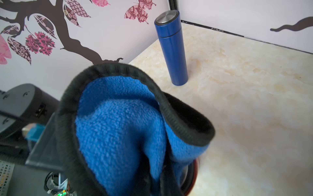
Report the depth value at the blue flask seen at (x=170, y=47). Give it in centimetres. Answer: 29.4 centimetres
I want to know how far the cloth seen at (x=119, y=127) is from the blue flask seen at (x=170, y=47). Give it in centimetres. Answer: 27.3 centimetres
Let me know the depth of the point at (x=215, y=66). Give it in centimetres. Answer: 42.9 centimetres
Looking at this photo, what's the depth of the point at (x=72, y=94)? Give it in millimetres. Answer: 67 millimetres
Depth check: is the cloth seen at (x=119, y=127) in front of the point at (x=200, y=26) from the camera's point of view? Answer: Yes
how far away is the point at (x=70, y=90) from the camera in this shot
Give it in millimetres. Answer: 66 millimetres
